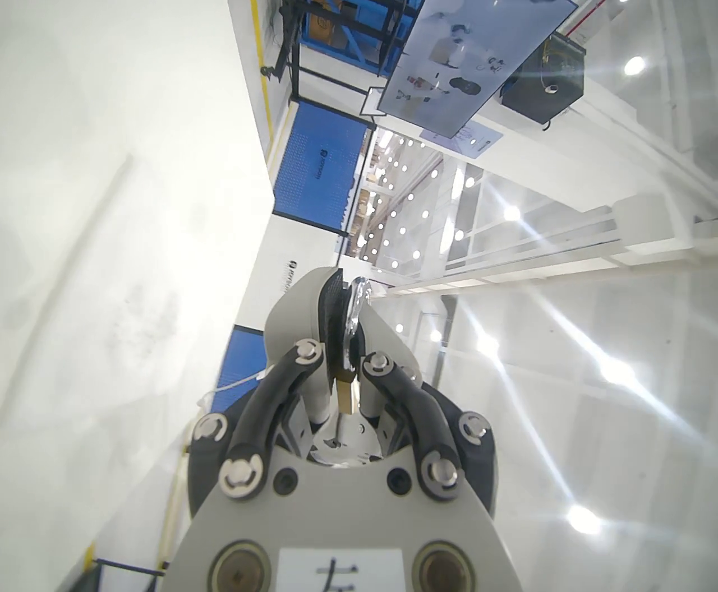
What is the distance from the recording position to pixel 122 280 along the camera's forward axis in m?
0.215

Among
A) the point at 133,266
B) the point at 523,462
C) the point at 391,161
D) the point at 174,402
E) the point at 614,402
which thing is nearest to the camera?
the point at 133,266

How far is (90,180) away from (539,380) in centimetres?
637.4

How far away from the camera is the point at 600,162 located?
10.110ft

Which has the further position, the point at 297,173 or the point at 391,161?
the point at 391,161

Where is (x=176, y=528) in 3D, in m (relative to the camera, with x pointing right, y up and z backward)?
(-2.324, -3.141, -3.378)

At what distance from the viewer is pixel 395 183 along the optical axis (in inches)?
289.20

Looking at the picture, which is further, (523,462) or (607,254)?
(523,462)

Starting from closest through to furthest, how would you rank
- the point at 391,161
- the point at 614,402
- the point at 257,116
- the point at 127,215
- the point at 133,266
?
1. the point at 127,215
2. the point at 133,266
3. the point at 257,116
4. the point at 614,402
5. the point at 391,161

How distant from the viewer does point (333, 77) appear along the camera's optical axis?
2.907 meters

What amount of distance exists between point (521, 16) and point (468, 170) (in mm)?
5224

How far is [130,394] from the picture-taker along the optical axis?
28.4cm

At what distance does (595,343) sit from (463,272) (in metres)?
2.763

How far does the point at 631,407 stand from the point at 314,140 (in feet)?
20.374

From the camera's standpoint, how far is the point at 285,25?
1.938 metres

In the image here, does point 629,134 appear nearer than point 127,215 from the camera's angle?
No

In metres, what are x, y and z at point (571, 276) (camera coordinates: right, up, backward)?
(4.278, 0.391, -4.974)

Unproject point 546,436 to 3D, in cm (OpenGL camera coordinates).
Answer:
(360.6, -255.6, -468.6)

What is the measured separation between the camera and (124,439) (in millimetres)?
298

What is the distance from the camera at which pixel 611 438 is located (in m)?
3.955

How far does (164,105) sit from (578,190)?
498.5 centimetres

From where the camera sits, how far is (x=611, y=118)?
284.8cm

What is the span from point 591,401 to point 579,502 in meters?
1.662
